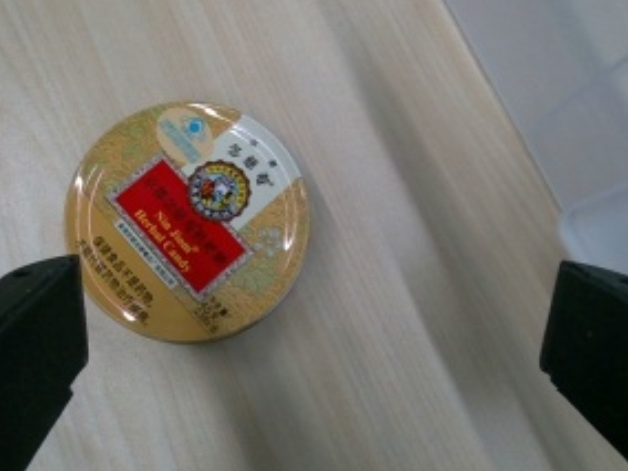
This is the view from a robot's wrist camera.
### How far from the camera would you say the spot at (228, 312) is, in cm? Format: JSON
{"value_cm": 12.9}

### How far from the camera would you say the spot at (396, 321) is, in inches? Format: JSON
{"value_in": 6.3}

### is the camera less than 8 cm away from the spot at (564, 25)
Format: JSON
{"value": false}

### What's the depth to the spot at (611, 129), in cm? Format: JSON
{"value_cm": 18.4}

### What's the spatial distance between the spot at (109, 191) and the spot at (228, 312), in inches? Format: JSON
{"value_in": 1.9}

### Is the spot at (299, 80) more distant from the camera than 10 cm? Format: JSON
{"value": true}

